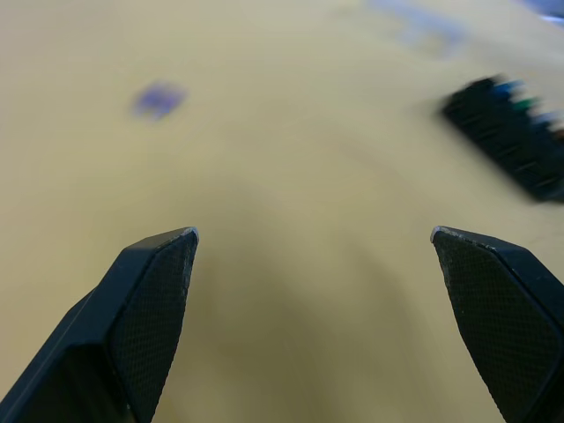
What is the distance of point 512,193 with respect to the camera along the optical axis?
0.724 ft

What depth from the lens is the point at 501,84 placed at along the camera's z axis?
23.9 cm

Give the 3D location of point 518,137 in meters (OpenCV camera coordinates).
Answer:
(0.153, -0.047, 0.221)

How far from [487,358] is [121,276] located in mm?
79

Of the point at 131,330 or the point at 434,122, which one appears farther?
the point at 434,122

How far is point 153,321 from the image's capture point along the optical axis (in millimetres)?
70

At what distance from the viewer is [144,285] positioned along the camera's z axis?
67mm

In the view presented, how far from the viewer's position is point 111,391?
0.199 ft

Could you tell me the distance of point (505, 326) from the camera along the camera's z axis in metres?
0.070

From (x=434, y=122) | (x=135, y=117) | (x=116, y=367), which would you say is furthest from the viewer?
(x=434, y=122)

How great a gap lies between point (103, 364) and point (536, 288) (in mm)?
78

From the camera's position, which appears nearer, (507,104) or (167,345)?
(167,345)

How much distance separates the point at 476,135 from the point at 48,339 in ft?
0.842

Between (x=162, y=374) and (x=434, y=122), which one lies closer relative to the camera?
(x=162, y=374)

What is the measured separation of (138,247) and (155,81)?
166mm

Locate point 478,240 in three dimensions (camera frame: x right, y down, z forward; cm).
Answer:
(4.7, 0.7, 8.2)

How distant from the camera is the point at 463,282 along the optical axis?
0.086 meters

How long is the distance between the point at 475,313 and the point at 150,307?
7.3 centimetres

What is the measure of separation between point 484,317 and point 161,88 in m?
0.201

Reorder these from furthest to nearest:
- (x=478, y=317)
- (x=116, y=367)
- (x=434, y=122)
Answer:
(x=434, y=122) > (x=478, y=317) > (x=116, y=367)

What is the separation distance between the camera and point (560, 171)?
0.204m

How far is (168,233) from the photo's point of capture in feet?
0.306

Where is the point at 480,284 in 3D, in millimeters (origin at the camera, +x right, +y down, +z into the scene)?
(45, 17, 78)
